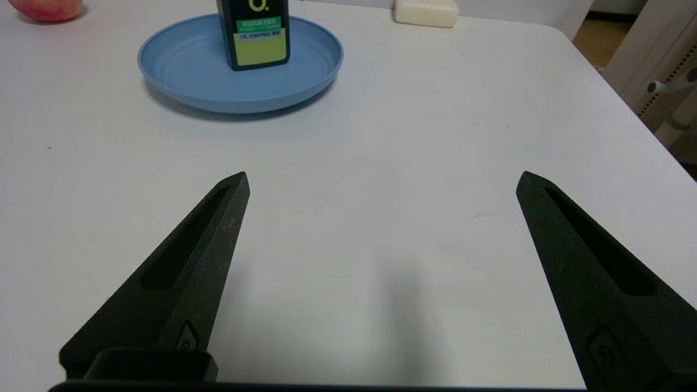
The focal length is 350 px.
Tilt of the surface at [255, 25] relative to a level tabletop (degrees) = 87
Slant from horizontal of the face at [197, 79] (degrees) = 1
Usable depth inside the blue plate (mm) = 22
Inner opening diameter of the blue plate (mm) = 188
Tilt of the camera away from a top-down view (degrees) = 44
